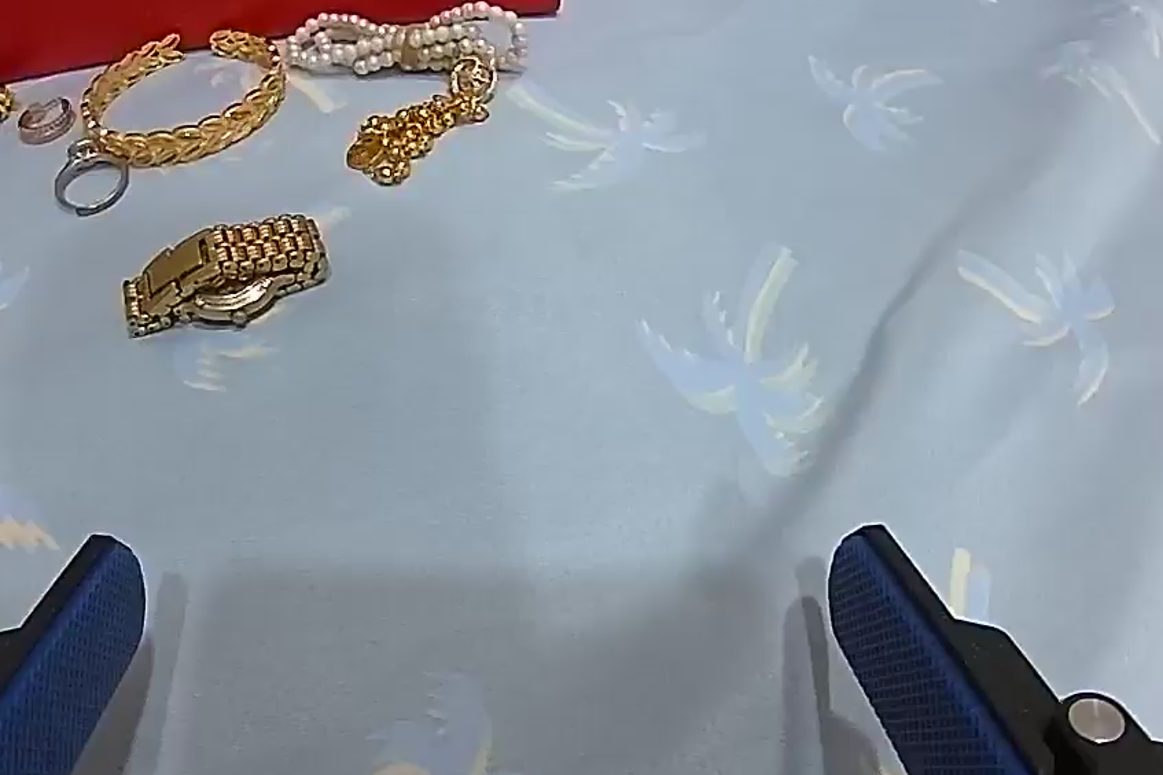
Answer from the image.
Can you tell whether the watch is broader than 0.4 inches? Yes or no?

yes

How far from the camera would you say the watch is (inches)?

6.5

